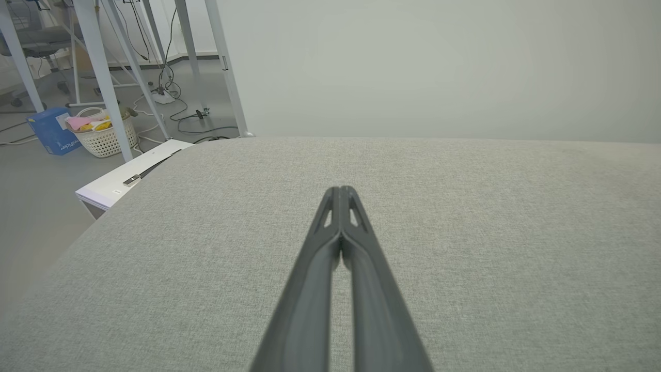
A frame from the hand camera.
Prompt: How far back is point (76,37) relative to point (262,20), as seen by the camera?
[A] 1.146 m [B] 2.265 m [C] 4.475 m
Response: [A] 1.146 m

Prompt: Is the camera more than 1 m away from point (362,37)?
[A] No [B] Yes
Response: [A] No

Prompt: Looking at this photo, what's the depth of point (524,302)?
[A] 0.096 m [B] 0.204 m [C] 0.436 m
Response: [B] 0.204 m

Prompt: What depth does the camera see point (492,79) at?
[A] 0.584 m [B] 1.277 m
Response: [A] 0.584 m

Prompt: Any idea how far point (262,20) is from point (90,149)?
[A] 1.205 m [B] 2.231 m
Response: [A] 1.205 m

Prompt: How far would I have to move to get from point (492,79) to point (524,302) in a straight line?
[A] 0.316 m [B] 0.551 m
Response: [B] 0.551 m

Prompt: From the camera, how far is point (90,149)?
[A] 0.783 m [B] 1.179 m [C] 0.520 m
Response: [B] 1.179 m

